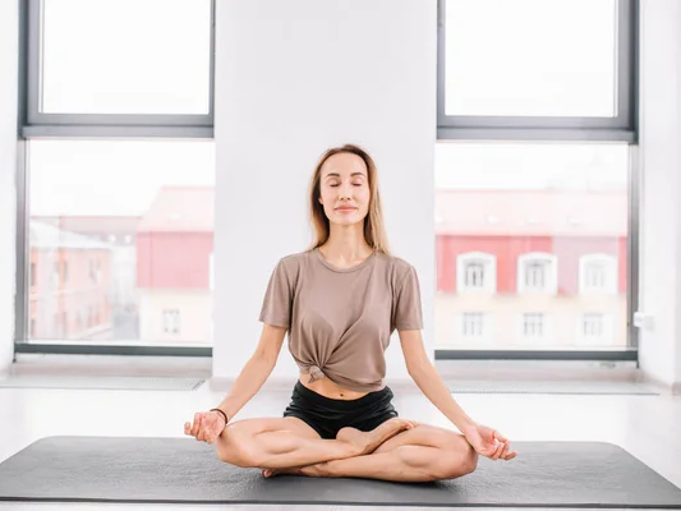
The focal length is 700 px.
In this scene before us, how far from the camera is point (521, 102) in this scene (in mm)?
3785

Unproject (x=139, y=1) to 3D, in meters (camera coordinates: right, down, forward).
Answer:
(-1.09, -1.38, 3.82)

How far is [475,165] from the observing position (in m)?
3.79

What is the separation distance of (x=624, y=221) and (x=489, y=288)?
0.80 metres

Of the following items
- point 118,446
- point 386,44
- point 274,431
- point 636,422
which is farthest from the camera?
point 386,44

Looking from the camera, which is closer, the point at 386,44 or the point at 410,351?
the point at 410,351

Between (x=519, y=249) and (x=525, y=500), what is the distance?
87.1 inches

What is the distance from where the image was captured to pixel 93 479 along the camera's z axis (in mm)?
1911

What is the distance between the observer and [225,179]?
345 cm

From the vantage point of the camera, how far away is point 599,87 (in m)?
3.80

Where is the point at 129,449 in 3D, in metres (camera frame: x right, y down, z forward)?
(-0.67, 0.62, 2.24)

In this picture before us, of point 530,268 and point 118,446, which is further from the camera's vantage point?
point 530,268

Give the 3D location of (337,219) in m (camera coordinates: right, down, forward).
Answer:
(-0.01, -0.10, 2.02)

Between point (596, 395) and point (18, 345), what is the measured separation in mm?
2980

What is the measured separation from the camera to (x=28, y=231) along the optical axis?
3.84 metres

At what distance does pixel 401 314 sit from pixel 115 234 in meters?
2.31

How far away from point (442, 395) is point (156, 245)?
2360 mm

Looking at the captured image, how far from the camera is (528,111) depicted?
3.78m

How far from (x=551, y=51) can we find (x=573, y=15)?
0.22 metres

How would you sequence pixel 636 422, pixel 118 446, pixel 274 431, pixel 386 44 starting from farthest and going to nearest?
pixel 386 44 > pixel 636 422 > pixel 118 446 > pixel 274 431

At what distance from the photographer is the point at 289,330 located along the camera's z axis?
6.76 feet

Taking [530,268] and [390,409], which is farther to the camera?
[530,268]

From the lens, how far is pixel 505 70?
3808 mm
